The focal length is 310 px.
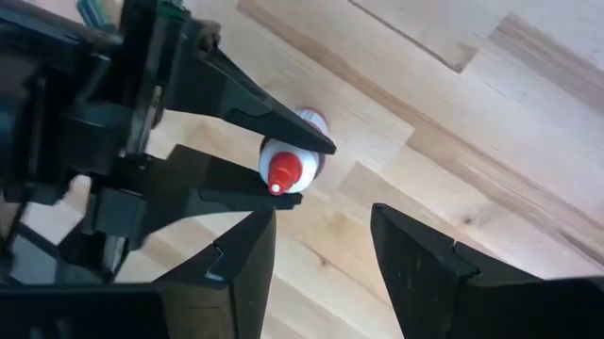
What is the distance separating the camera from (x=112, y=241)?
13.5 cm

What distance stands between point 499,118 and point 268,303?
25.1 centimetres

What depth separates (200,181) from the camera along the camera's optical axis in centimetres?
14.0

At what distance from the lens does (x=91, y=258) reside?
0.131m

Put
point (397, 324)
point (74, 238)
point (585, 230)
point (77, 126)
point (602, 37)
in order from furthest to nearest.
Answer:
point (397, 324) → point (585, 230) → point (602, 37) → point (74, 238) → point (77, 126)

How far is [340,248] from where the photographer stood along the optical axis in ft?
0.854

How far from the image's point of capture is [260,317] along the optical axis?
8.3 cm

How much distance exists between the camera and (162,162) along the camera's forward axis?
0.147 meters

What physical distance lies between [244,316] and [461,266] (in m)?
0.048

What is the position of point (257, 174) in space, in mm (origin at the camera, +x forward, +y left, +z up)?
(158, 22, -3)

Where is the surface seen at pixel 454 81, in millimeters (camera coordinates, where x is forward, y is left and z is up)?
(201, -102, 57)

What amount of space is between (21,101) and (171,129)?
17.2 cm

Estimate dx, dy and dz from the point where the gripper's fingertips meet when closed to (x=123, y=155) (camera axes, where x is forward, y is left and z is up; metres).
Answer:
(0.018, 0.084, 0.024)

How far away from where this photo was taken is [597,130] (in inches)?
7.50

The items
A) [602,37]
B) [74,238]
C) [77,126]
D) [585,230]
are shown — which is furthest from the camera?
[585,230]

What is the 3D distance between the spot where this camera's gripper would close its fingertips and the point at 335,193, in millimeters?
138

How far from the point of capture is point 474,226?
22.8 centimetres

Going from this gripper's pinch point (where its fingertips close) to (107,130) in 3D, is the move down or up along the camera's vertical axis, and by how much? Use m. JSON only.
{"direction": "up", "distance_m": 0.032}

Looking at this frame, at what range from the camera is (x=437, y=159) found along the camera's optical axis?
0.219 meters

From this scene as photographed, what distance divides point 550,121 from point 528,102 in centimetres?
1.9

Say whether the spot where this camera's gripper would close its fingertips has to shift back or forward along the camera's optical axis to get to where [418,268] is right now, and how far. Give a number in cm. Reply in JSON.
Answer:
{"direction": "back", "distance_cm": 3.1}

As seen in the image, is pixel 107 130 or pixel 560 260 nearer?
pixel 107 130

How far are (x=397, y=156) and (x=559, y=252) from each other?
135 mm

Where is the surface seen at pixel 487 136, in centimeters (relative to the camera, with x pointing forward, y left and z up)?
(20.6, -12.8, 2.2)

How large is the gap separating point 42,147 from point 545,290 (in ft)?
0.444

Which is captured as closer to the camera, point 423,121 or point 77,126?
point 77,126

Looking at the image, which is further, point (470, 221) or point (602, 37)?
point (470, 221)
